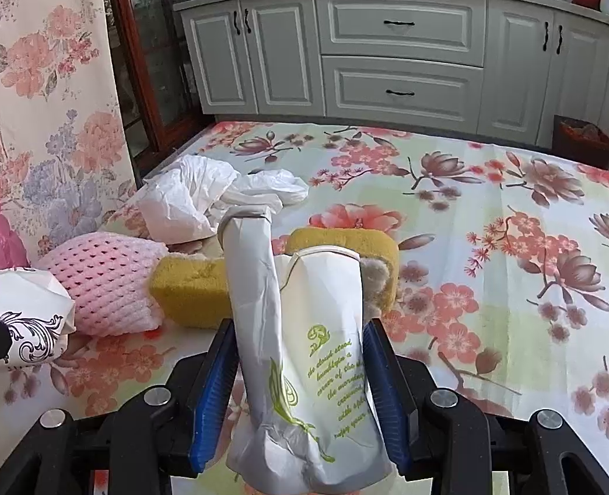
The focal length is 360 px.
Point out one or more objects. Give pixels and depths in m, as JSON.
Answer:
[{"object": "paper bag", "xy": [305, 381], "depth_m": 0.091}]

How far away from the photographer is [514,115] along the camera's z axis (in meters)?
1.300

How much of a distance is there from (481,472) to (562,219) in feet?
0.978

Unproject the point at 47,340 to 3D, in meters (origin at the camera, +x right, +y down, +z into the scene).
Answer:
(-0.111, 0.041, 0.123)

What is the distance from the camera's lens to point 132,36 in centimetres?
145.7

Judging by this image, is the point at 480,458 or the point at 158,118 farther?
the point at 158,118

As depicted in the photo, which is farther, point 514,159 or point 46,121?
point 46,121

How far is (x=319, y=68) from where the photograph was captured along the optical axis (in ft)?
5.005

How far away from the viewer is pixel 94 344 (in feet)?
0.744

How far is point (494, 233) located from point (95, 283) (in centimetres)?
29.5

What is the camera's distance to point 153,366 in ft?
0.690

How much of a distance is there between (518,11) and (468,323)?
1.454 m

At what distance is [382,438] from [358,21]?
1.599 metres

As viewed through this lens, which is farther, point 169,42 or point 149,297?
point 169,42

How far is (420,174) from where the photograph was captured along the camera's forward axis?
0.335 meters

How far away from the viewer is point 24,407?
7.31 inches

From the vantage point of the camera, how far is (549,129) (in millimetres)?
1257

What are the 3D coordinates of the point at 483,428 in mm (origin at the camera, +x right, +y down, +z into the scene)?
(39, 40, 65)
